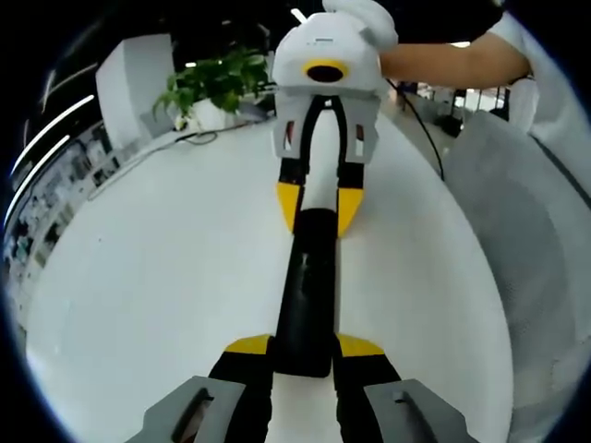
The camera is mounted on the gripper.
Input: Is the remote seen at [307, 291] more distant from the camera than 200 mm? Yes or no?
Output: no
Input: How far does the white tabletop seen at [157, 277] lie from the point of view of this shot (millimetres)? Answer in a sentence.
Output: The white tabletop seen at [157, 277] sits 171 mm from the camera.
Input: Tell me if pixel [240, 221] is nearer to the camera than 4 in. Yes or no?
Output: no
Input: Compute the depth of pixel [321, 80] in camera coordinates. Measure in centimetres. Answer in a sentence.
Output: From where the picture was taken, pixel [321, 80] is about 10.8 cm away.
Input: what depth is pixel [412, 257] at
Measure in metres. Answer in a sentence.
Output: Relative to the camera, pixel [412, 257] sits at a depth of 0.171 m.
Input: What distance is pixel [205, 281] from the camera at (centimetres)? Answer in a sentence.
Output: From where the picture was taken, pixel [205, 281] is about 16.7 cm away.
